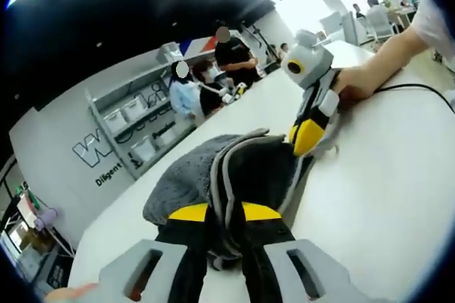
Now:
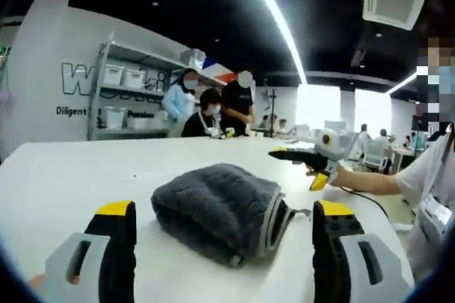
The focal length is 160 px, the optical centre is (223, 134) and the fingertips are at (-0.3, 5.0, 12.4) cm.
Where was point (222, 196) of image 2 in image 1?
[183, 188]
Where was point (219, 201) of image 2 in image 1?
[180, 196]
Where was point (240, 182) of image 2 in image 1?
[188, 162]
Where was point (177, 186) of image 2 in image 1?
[151, 198]
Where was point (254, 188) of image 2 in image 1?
[198, 161]
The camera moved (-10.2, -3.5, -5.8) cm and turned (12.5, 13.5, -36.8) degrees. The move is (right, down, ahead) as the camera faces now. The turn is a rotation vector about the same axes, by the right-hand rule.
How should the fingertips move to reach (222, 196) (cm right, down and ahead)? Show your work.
Same point in image 1: (183, 188)
Lens distortion: small
With the camera's turn undone = (183, 188) rotated by (-12.5, -13.5, 36.8) degrees = (93, 180)
Disparity in x = 93 − 222 = -129 px
Pixels from centre = 93 − 223 = -130 px
Depth = (focal length × move right − pixels from centre × move ahead) / disparity = (160 × (-10.2) − (-130) × (-5.8)) / (-129) = (-1632 − 754) / (-129) = -2386 / (-129) = 18.5 cm
Right of the camera ≈ -0.2 cm
Down from the camera ≈ 7.6 cm
Offset = (right, down, depth) − fingertips = (-0.2, 7.6, 18.5) − (-0.3, 5.0, 12.4) = (0.1, 2.6, 6.1) cm
Would closing now pinch that exact spot? no
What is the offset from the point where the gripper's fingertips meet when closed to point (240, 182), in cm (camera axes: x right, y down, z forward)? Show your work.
Same point in image 1: (188, 162)
Lens distortion: small
With the camera's turn undone = (188, 162) rotated by (-12.5, -13.5, 36.8) degrees = (122, 158)
Disparity in x = 122 − 240 = -118 px
Pixels from centre = 122 − 223 = -101 px
Depth = (focal length × move right − pixels from centre × move ahead) / disparity = (160 × (-10.2) − (-101) × (-5.8)) / (-118) = (-1632 − 585.8) / (-118) = -2217.8 / (-118) = 18.8 cm
Right of the camera ≈ 2.0 cm
Down from the camera ≈ 5.9 cm
Offset = (right, down, depth) − fingertips = (2.0, 5.9, 18.8) − (-0.3, 5.0, 12.4) = (2.3, 0.9, 6.4) cm
Would closing now pinch that exact spot? no
